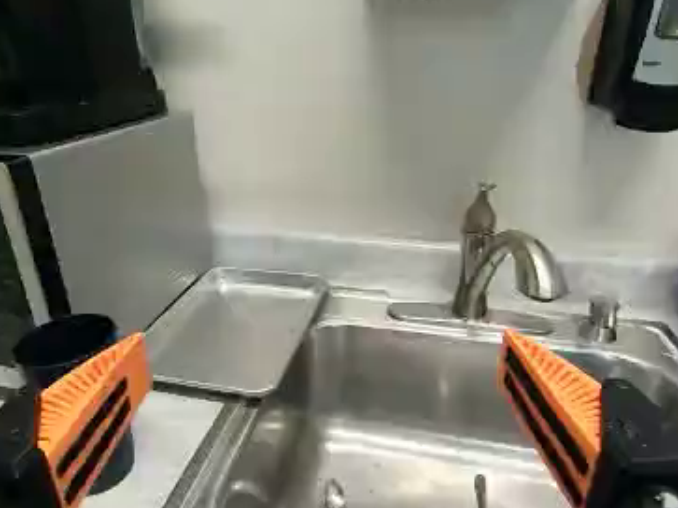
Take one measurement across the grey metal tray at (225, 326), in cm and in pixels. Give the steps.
True size ≈ 22.8 cm
Endpoints: (162, 316), (299, 339)
Apparent size = √((299 - 162)² + (339 - 316)²) = 139 px
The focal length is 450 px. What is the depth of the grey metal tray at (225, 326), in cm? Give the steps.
Distance = focal length × true size / apparent size = 450 × 22.8 / 139 = 73.8 cm
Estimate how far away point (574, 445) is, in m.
0.13
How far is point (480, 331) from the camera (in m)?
0.72
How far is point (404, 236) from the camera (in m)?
0.84
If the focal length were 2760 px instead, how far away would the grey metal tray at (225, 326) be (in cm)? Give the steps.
Distance = focal length × true size / apparent size = 2760 × 22.8 / 139 = 452.7 cm
